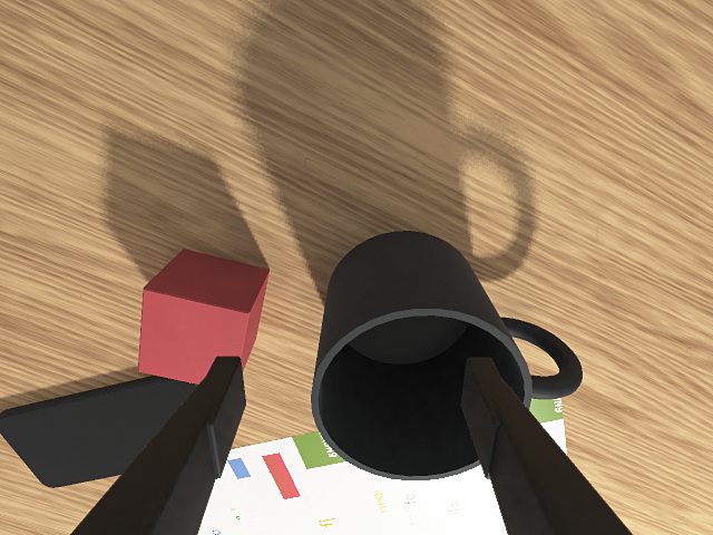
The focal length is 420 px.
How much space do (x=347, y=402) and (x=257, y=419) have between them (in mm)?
105

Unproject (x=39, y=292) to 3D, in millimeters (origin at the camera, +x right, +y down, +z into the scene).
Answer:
(-187, 15, 247)

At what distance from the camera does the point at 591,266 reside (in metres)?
0.237

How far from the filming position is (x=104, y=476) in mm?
298

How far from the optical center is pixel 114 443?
285mm

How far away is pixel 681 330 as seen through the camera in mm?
254

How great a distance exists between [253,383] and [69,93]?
189mm

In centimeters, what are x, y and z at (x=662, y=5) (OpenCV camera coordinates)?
(13.5, -11.6, 18.5)

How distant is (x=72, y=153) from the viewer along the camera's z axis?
0.701 ft

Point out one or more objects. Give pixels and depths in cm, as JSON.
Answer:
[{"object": "mug", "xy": [417, 359], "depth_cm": 26.0}, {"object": "phone", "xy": [91, 428], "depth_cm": 28.0}, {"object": "cube", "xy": [199, 314], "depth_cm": 19.6}]

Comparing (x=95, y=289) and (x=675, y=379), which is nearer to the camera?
(x=95, y=289)

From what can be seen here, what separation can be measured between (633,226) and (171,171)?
9.75 inches

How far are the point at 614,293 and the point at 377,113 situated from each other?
171 mm

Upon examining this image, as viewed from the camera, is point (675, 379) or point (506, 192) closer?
point (506, 192)

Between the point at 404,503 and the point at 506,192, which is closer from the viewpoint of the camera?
the point at 506,192

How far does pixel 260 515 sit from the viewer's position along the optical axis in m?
0.326

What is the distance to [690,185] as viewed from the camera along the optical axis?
21.8 centimetres

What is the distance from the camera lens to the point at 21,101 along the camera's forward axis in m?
0.204
